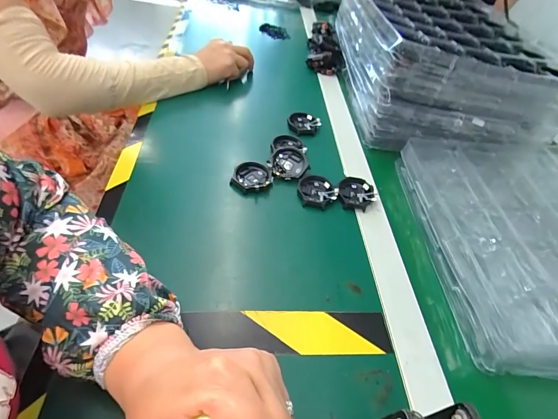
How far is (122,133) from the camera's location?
27.68 inches

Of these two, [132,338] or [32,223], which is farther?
[32,223]

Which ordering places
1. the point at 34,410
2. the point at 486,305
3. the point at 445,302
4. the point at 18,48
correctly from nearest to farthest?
the point at 34,410, the point at 486,305, the point at 445,302, the point at 18,48

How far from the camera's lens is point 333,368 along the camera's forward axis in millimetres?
277

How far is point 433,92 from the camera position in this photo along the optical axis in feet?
1.50

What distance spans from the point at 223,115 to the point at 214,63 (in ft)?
0.30

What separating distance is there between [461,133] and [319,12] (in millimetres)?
835

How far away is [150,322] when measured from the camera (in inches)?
8.30

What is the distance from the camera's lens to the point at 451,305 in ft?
1.12

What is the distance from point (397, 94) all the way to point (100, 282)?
0.45 metres

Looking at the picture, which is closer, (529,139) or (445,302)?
(445,302)

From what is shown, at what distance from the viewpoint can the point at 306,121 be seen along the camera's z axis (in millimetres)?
536

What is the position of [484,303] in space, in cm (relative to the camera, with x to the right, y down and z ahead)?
(20.0, 9.1, 30.6)

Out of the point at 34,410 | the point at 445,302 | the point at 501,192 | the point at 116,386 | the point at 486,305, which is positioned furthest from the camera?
the point at 501,192

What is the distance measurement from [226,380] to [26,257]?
0.19 meters

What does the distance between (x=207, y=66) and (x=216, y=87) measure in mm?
46

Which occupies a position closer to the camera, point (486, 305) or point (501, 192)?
point (486, 305)

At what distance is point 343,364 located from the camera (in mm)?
280

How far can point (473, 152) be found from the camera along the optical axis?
19.55 inches

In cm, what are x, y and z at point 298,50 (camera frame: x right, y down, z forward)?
(5.2, -41.7, 83.2)

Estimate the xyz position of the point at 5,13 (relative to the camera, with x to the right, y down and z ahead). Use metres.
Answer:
(-0.326, -0.233, 0.382)

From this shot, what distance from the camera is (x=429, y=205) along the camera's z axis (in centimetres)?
39.5

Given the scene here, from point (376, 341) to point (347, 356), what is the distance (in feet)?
0.11
